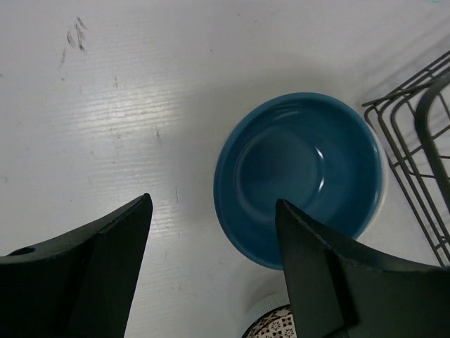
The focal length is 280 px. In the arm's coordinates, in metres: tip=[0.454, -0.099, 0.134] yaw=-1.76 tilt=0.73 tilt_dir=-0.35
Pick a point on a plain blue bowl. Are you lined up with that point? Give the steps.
Plain blue bowl: at (304, 149)
Going straight down, the gripper lands at: (209, 193)
Offset right in the picture ≈ 0.076 m
Offset up in the picture ≈ 0.024 m
Picture right, in the arm's axes = (cos(yaw), sin(yaw)) = (cos(-1.76), sin(-1.76)) = (-0.188, -0.982)
Picture up, in the arm's axes = (-sin(yaw), cos(yaw)) = (0.982, -0.188)
Move = offset right × picture right + offset up × picture up = 0.076 × (-0.188, -0.982) + 0.024 × (0.982, -0.188) = (0.009, -0.079) m
Goal = tip + move = (0.454, -0.099) + (0.009, -0.079) = (0.463, -0.178) m
Length of the move = √(0.009² + (-0.079)²) = 0.080 m
Lined up (within 0.02 m)? 0.080 ≥ 0.02, so no
